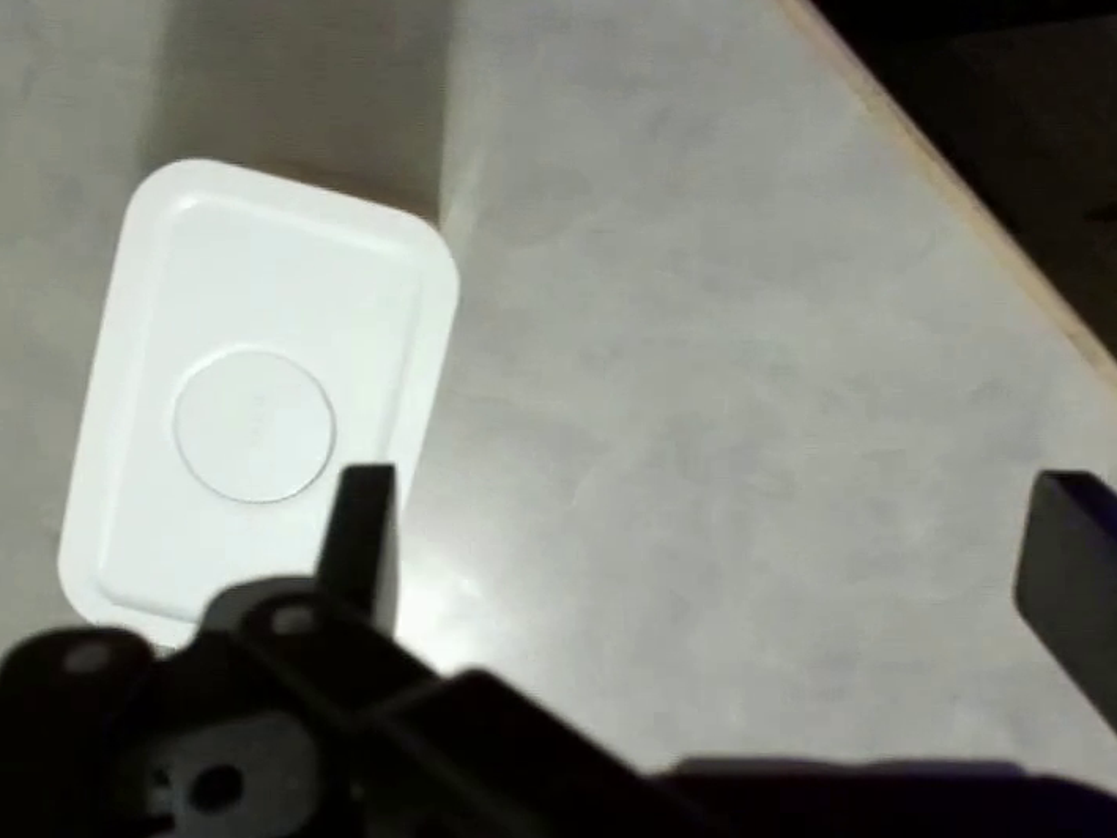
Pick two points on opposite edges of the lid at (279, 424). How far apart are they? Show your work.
True size ≈ 10.5 cm
Opposite edges: (88, 379), (415, 457)
Apparent size = √((415 − 88)² + (457 − 379)²) = 336 px
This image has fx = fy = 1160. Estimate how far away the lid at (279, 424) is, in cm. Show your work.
Distance from the camera = focal length × true size ÷ apparent size = 1160 × 10.5 ÷ 336 = 36.2 cm
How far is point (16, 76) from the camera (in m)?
0.499
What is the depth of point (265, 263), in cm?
35.6
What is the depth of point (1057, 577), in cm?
15.1
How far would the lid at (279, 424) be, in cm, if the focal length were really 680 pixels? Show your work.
Distance from the camera = focal length × true size ÷ apparent size = 680 × 10.5 ÷ 336 = 21.2 cm
